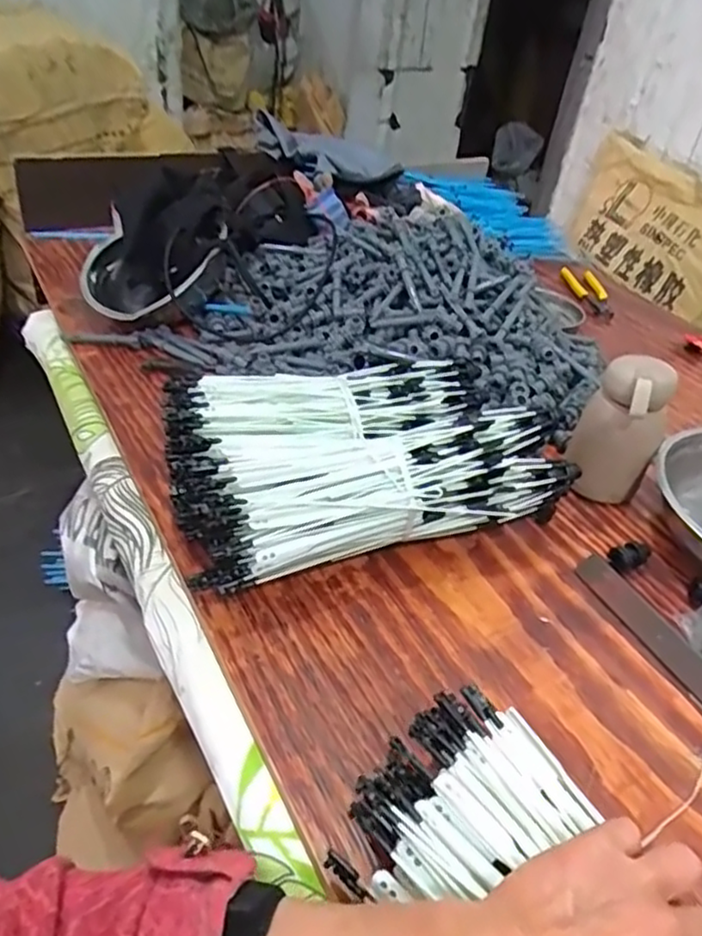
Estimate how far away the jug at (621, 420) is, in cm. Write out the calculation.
Endpoints: (656, 357), (585, 498)
Physical span ≈ 16.1 cm
Span in pixels = sqrt((656 - 585)^2 + (498 - 357)^2) = 158 px
Focal length ≈ 670 px
Distance from the camera = focal length * physical span / span in pixels = 670 * 16.1 / 158 = 68.3 cm
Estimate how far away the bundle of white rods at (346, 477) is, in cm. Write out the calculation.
Endpoints: (174, 516), (553, 422)
Physical span ≈ 35.5 cm
Span in pixels = sqrt((553 - 174)^2 + (516 - 422)^2) = 390 px
Distance from the camera = focal length * physical span / span in pixels = 670 * 35.5 / 390 = 61.0 cm
